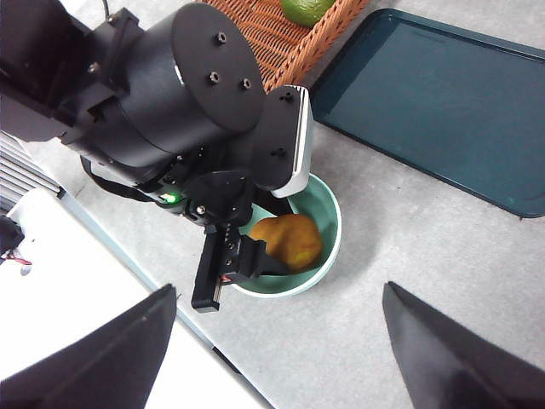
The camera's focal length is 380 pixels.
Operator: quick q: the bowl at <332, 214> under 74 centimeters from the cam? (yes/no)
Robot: yes
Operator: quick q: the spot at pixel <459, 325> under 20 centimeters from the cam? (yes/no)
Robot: yes
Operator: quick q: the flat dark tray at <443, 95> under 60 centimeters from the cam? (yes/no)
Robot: yes
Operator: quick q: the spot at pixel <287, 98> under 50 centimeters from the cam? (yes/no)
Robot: yes
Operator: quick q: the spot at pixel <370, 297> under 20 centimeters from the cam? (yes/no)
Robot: no
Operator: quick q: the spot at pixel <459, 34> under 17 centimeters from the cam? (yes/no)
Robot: no
